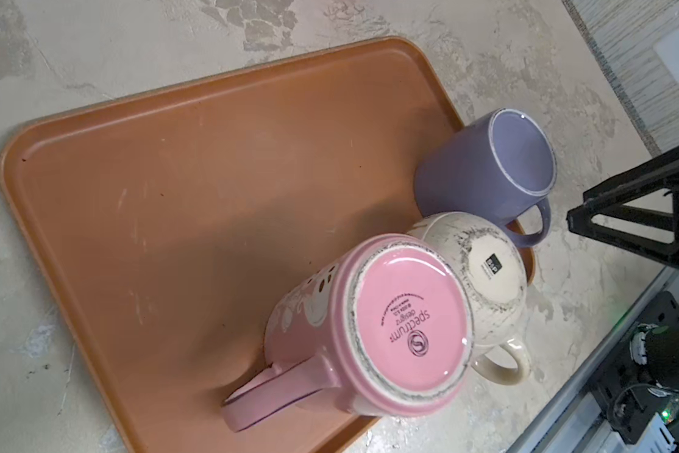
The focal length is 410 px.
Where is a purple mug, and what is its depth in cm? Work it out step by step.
Position in the image: (489, 173)
Edges: (435, 151), (550, 188)
Span in pixels = √((550 - 435)² + (188 - 151)²) = 121 px
Actual span ≈ 9.6 cm
Distance = focal length · actual span / span in pixels = 410 · 9.6 / 121 = 32.5 cm
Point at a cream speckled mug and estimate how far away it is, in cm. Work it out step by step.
Position in the image: (477, 249)
Edges: (448, 212), (527, 375)
Span in pixels = √((527 - 448)² + (375 - 212)²) = 181 px
Actual span ≈ 12.7 cm
Distance = focal length · actual span / span in pixels = 410 · 12.7 / 181 = 28.8 cm
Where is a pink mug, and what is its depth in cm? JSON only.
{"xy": [367, 336], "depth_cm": 19.2}
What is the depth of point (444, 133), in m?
0.420
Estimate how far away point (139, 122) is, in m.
0.293
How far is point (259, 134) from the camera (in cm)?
33.0
